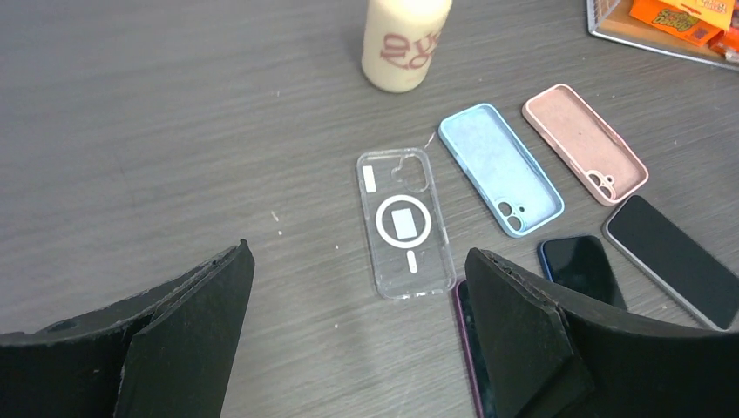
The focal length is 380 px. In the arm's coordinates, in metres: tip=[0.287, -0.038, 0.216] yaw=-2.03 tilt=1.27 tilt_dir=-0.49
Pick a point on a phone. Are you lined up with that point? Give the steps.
Phone: at (683, 269)
Going straight down, the gripper lands at: (341, 318)
Offset right in the image ≈ 0.351 m
Offset up in the image ≈ 0.050 m
Image right, in the arm's axes = (cos(yaw), sin(yaw)) = (cos(-2.03), sin(-2.03)) = (-0.443, -0.896)
Image up, in the arm's axes = (-sin(yaw), cos(yaw)) = (0.896, -0.443)
Move = offset right × image right + offset up × image up = 0.351 × (-0.443, -0.896) + 0.050 × (0.896, -0.443) = (-0.111, -0.337) m
Target = tip + move = (0.287, -0.038) + (-0.111, -0.337) = (0.176, -0.375) m
Length of the move = √((-0.111)² + (-0.337)²) = 0.355 m
Lined up (within 0.02 m)? 0.355 ≥ 0.02, so no
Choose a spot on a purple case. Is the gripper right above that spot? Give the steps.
Purple case: at (457, 302)
Going straight down, the gripper lands at: (341, 318)
Offset right in the image ≈ 0.107 m
Offset up in the image ≈ 0.014 m
Image right, in the arm's axes = (cos(yaw), sin(yaw)) = (cos(-2.03), sin(-2.03)) = (-0.443, -0.896)
Image up, in the arm's axes = (-sin(yaw), cos(yaw)) = (0.896, -0.443)
Move = offset right × image right + offset up × image up = 0.107 × (-0.443, -0.896) + 0.014 × (0.896, -0.443) = (-0.035, -0.102) m
Target = tip + move = (0.287, -0.038) + (-0.035, -0.102) = (0.252, -0.140) m
Length of the move = √((-0.035)² + (-0.102)²) = 0.108 m
Lined up (within 0.02 m)? 0.108 ≥ 0.02, so no
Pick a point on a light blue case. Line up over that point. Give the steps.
Light blue case: at (504, 171)
Going straight down, the gripper lands at: (341, 318)
Offset right in the image ≈ 0.172 m
Offset up in the image ≈ 0.154 m
Image right, in the arm's axes = (cos(yaw), sin(yaw)) = (cos(-2.03), sin(-2.03)) = (-0.443, -0.896)
Image up, in the arm's axes = (-sin(yaw), cos(yaw)) = (0.896, -0.443)
Move = offset right × image right + offset up × image up = 0.172 × (-0.443, -0.896) + 0.154 × (0.896, -0.443) = (0.062, -0.222) m
Target = tip + move = (0.287, -0.038) + (0.062, -0.222) = (0.349, -0.260) m
Length of the move = √(0.062² + (-0.222)²) = 0.230 m
Lined up already (within 0.02 m)? 0.230 ≥ 0.02, so no
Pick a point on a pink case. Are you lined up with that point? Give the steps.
Pink case: at (586, 143)
Going straight down, the gripper lands at: (341, 318)
Offset right in the image ≈ 0.279 m
Offset up in the image ≈ 0.198 m
Image right, in the arm's axes = (cos(yaw), sin(yaw)) = (cos(-2.03), sin(-2.03)) = (-0.443, -0.896)
Image up, in the arm's axes = (-sin(yaw), cos(yaw)) = (0.896, -0.443)
Move = offset right × image right + offset up × image up = 0.279 × (-0.443, -0.896) + 0.198 × (0.896, -0.443) = (0.054, -0.338) m
Target = tip + move = (0.287, -0.038) + (0.054, -0.338) = (0.341, -0.376) m
Length of the move = √(0.054² + (-0.338)²) = 0.342 m
Lined up (within 0.02 m)? 0.342 ≥ 0.02, so no
